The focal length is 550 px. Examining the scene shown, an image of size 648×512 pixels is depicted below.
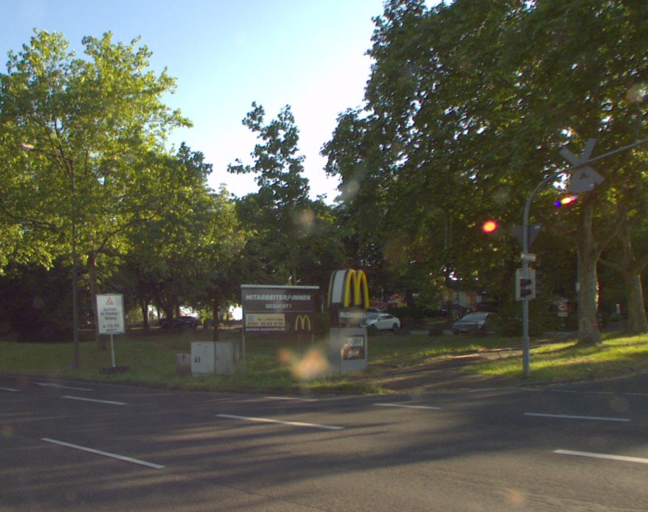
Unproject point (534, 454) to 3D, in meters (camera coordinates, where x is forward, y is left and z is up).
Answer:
(7.31, -2.42, -2.39)

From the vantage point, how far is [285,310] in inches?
722

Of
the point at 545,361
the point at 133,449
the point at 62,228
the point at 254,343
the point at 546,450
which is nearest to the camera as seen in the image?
the point at 133,449

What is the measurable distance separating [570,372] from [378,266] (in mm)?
42357

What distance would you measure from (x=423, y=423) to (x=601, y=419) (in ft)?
9.23

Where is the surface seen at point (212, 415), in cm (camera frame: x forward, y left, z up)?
(1058, 218, -310)

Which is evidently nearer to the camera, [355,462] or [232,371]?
[355,462]

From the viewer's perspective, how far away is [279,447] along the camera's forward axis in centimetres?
745

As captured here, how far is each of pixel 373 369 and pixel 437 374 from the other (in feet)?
7.12

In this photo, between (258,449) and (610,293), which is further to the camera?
(610,293)

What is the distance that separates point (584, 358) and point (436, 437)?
14763mm

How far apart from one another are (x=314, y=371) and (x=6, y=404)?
961 cm

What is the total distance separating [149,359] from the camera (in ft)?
79.2

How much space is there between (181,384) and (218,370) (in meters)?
1.67

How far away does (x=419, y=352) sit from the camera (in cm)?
2555

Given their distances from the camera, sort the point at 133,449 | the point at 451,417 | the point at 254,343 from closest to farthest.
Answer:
the point at 133,449, the point at 451,417, the point at 254,343

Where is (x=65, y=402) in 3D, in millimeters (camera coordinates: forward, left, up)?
(12631, 6493, -3597)

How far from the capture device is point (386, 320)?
146 ft

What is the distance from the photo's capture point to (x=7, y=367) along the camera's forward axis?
1004 inches

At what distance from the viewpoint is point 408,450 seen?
24.4 ft

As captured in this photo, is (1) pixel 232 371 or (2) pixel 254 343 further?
(2) pixel 254 343

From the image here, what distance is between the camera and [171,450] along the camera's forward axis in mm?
6977

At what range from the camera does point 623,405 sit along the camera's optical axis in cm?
1219
